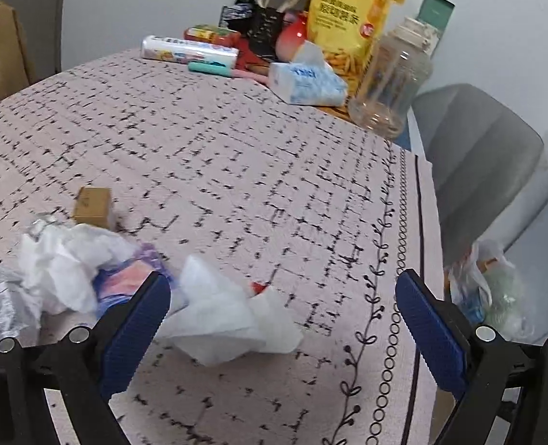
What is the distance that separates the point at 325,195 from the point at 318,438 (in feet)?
0.84

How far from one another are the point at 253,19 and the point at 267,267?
2.634ft

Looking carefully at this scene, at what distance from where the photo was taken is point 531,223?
2.869ft

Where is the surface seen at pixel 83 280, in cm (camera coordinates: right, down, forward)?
(-11.0, 3.6, 14.4)

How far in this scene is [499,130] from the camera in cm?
59.8

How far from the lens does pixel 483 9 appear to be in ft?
1.81

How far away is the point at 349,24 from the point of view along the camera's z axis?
54.1 cm

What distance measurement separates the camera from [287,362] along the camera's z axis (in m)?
0.20

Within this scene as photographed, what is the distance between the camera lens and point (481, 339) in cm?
6.5

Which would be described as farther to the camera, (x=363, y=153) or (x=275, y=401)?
(x=363, y=153)

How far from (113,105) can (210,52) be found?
240 mm

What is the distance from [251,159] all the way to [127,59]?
1.296 ft

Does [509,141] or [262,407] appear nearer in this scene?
[262,407]

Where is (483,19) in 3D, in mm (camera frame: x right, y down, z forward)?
(652, -604, 573)

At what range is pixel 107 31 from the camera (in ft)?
3.48

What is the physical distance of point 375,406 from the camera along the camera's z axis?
18.3 centimetres

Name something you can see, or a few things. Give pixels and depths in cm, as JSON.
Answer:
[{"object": "crumpled white tissue", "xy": [229, 312], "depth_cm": 15.2}, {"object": "yellow snack bag", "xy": [349, 19], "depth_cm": 53.5}, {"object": "patterned tablecloth", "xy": [234, 154], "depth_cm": 34.7}, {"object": "small brown box", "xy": [93, 205], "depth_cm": 18.5}, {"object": "tissue pack", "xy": [306, 82], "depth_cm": 46.9}, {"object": "purple-pink wrapper", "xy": [123, 276], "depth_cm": 16.7}]

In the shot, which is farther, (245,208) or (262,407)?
(245,208)
